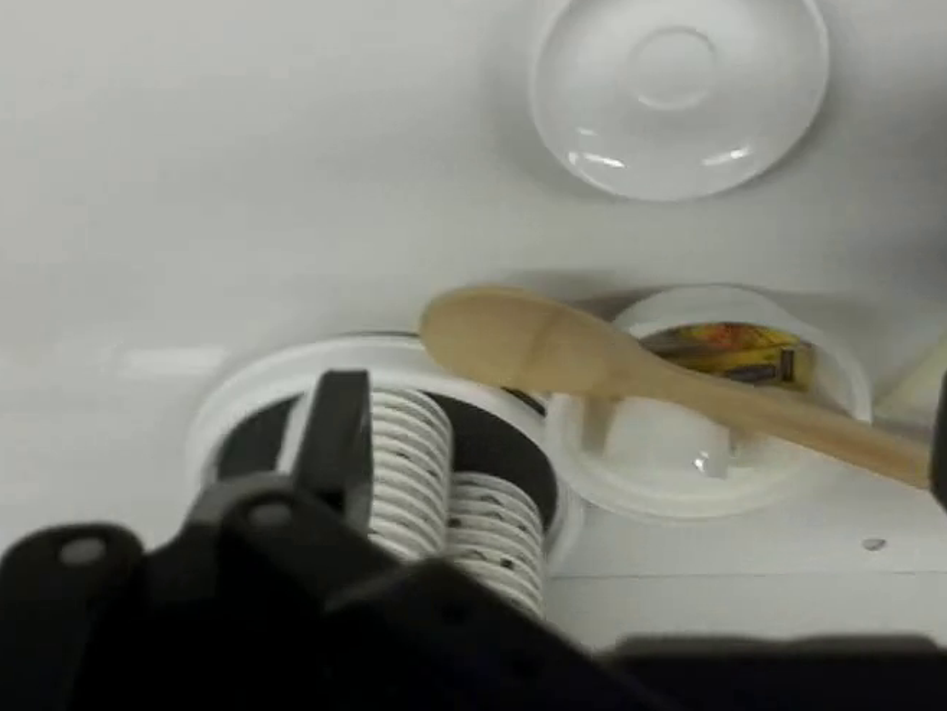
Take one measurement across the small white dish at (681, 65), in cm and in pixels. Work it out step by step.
Physical span ≈ 12.0 cm
Opposite edges: (531, 74), (828, 74)
Span in the image = 828 − 531 = 297 px
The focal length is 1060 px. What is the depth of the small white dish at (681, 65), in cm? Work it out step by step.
Depth = focal length × physical span / span in the image = 1060 × 12.0 / 297 = 42.8 cm
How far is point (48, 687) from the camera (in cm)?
8.8
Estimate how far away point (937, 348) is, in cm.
54.1
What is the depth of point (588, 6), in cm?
42.5
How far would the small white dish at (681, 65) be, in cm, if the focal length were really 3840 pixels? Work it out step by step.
Depth = focal length × physical span / span in the image = 3840 × 12.0 / 297 = 155.2 cm
